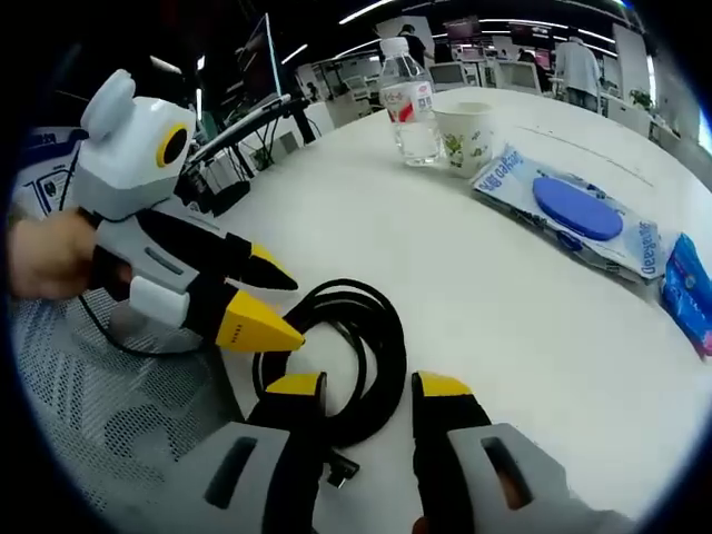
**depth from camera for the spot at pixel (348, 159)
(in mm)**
368 millimetres

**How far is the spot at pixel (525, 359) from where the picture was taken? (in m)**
0.106 metres

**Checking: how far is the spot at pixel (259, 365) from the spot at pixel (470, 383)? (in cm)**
14.0 centimetres

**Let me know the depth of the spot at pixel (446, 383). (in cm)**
9.2 centimetres

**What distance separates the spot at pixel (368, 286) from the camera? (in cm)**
16.5 centimetres

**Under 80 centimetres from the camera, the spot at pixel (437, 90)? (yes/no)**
No

